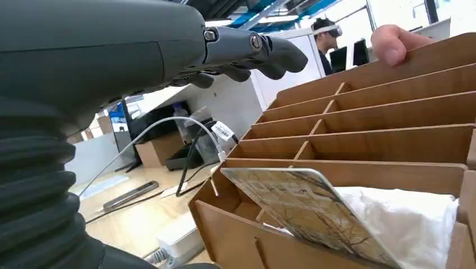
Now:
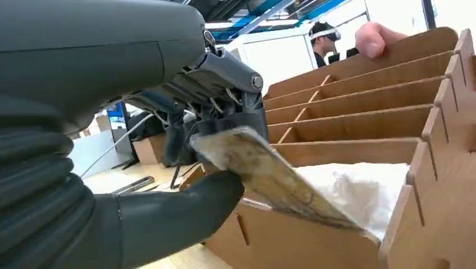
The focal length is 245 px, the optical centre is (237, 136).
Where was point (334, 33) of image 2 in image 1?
[335, 30]
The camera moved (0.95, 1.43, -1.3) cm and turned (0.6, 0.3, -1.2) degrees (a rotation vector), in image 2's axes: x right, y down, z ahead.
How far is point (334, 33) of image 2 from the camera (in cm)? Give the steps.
In image 1: (335, 30)
Lens distortion: small
Corrected for the turn = (335, 30) rotated by (-0.6, -0.3, 1.2) degrees = (335, 35)
Parallax in y = 35 - 33 = 2 px, too small to triangulate
Depth by eye ≈ 190.0 cm
